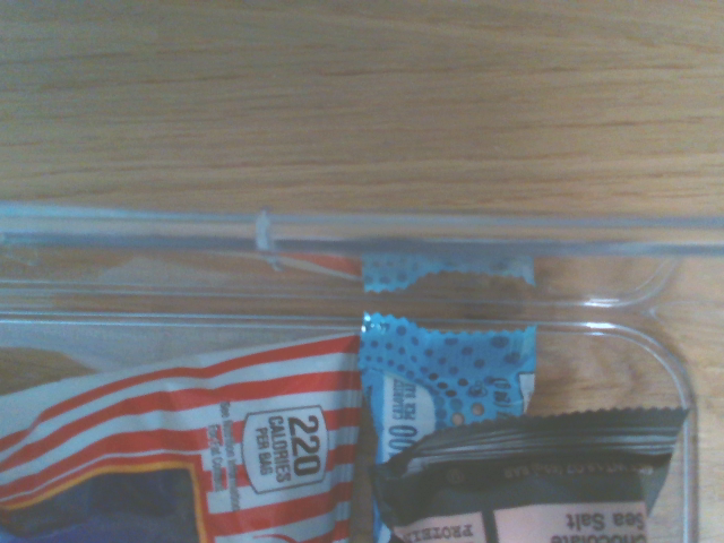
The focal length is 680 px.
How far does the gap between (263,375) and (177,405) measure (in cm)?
1.9

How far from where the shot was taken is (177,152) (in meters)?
0.175

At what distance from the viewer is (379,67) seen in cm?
17.6

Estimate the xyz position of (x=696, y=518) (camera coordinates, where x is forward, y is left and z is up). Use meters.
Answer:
(0.172, -0.083, -0.063)

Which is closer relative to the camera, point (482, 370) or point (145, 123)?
point (482, 370)

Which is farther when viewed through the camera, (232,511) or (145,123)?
(145,123)

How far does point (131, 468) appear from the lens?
0.128 m

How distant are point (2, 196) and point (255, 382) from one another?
84 millimetres

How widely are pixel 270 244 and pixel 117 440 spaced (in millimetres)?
58

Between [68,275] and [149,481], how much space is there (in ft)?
0.224

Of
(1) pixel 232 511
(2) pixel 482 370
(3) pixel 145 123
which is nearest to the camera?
(1) pixel 232 511

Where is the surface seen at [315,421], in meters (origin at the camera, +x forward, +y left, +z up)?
(0.149, 0.010, -0.034)

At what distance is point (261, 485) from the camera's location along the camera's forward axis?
13.8cm

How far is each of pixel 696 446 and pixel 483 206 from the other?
0.080 metres

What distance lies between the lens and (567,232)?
0.172m

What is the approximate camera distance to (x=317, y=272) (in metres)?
0.174

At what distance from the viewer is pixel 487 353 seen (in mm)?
154

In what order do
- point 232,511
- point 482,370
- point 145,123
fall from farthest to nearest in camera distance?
1. point 145,123
2. point 482,370
3. point 232,511

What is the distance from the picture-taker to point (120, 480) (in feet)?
0.413

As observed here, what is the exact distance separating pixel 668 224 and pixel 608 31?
52 millimetres

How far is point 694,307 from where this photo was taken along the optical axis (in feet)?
0.568

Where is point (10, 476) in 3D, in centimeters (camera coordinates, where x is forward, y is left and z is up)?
(12.5, 6.4, -3.8)

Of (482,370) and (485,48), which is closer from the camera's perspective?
(482,370)
